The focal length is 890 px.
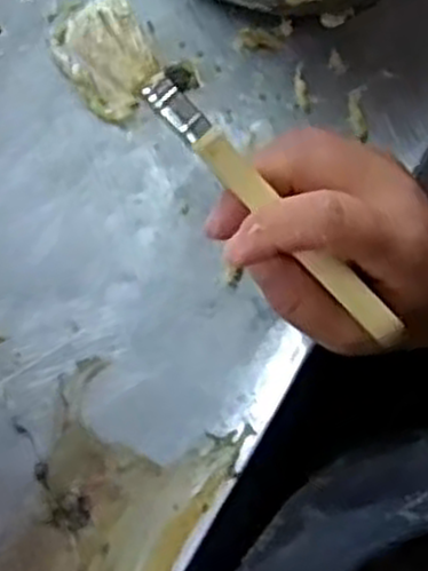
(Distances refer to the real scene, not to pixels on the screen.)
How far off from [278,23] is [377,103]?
0.204 feet

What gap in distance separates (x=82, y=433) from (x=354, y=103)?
19.2cm

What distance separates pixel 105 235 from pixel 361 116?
13.1 cm

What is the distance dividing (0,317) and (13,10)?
14.3 centimetres

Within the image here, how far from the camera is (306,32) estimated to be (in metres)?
0.42

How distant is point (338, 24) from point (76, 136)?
0.453ft

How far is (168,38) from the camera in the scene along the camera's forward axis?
0.42 m

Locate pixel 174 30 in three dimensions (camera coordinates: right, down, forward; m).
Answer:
(-0.019, -0.125, 0.425)

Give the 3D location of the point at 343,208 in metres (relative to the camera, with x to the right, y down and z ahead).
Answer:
(0.044, -0.027, 0.305)

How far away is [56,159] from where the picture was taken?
41.2 cm

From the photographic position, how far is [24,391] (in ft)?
1.31

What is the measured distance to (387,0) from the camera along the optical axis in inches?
16.54

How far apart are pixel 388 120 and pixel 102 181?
13.7cm

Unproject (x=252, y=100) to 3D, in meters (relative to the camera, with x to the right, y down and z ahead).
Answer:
(0.018, -0.089, 0.420)

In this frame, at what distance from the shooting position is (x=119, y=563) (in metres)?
0.39

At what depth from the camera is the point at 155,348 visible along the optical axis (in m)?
0.40

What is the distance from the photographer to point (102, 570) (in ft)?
1.27

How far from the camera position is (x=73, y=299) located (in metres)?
0.41
